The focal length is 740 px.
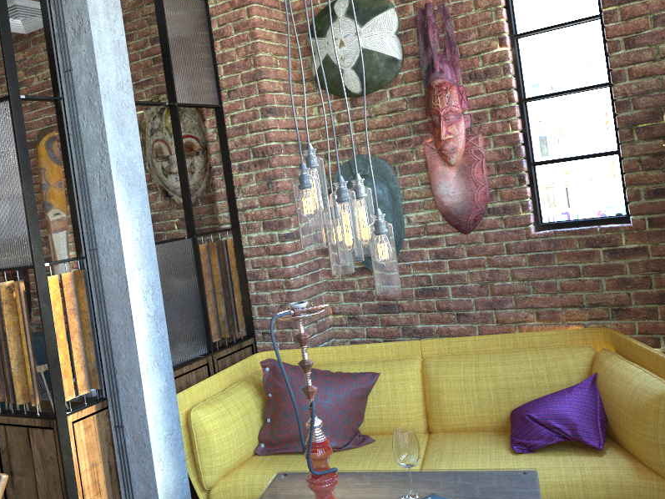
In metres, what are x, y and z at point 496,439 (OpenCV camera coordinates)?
(0.70, 0.82, 3.37)

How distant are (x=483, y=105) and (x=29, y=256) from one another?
87.7 inches

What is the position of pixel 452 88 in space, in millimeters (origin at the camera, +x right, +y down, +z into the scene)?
(568, -772, 3609)

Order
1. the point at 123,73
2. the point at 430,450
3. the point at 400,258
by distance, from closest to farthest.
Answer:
the point at 123,73, the point at 430,450, the point at 400,258

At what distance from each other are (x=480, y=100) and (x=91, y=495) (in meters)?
2.51

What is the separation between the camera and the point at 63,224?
5003 millimetres

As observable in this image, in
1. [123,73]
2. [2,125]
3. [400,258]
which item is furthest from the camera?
[400,258]

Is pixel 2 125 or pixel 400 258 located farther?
pixel 400 258

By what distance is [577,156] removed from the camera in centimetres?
359

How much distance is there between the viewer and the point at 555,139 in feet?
12.0

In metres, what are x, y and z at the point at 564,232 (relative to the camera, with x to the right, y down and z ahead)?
(1.06, -0.08, 3.58)

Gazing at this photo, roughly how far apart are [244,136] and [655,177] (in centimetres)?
192

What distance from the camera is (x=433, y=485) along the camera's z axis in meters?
2.62

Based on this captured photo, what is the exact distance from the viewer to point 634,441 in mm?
2933

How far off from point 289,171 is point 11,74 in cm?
161

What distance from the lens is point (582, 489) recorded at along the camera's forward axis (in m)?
2.90

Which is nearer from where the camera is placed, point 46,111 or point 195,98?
point 195,98

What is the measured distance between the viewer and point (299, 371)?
136 inches

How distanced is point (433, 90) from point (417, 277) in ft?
3.16

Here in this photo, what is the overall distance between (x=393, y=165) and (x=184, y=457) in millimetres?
1816

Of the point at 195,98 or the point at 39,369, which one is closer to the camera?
the point at 39,369

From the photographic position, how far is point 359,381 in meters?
3.48

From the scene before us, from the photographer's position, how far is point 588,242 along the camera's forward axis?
3.54 m
